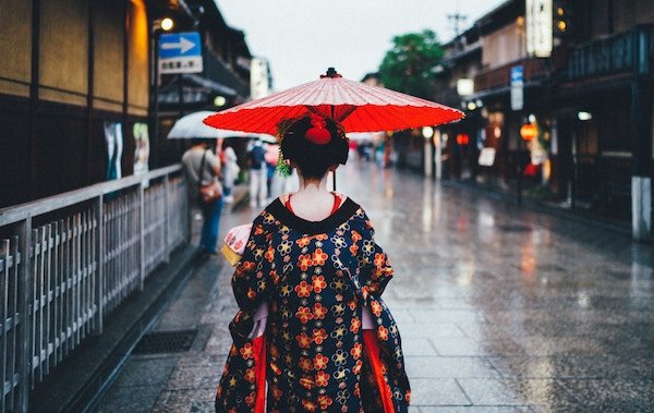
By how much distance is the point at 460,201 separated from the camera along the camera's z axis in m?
24.3

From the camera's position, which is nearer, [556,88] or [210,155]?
[210,155]

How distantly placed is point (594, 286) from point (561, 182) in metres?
14.3

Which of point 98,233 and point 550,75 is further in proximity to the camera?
point 550,75

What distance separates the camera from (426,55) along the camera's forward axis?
43031mm

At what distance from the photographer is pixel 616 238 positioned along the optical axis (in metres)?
14.1

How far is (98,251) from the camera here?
6105mm

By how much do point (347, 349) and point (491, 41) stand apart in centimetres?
3203

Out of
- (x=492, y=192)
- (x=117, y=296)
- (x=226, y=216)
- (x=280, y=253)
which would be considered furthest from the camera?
(x=492, y=192)

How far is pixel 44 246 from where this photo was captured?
462 cm

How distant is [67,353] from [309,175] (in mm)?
3399

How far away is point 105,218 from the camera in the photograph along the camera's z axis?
644 cm

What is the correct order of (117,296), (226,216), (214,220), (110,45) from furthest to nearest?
(226,216) > (214,220) > (110,45) > (117,296)

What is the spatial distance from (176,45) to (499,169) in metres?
23.0

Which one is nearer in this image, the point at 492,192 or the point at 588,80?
the point at 588,80

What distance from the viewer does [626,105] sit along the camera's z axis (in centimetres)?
1791

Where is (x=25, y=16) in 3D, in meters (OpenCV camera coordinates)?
(-3.01, -1.90, 6.17)

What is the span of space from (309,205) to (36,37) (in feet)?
15.4

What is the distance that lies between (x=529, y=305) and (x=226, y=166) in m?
13.1

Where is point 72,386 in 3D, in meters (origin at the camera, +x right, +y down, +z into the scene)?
(-1.97, 1.39, 4.78)

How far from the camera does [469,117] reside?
119ft

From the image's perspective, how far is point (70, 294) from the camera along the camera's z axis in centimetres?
538

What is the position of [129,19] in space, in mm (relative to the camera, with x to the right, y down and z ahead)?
(-3302, -3130, 10297)
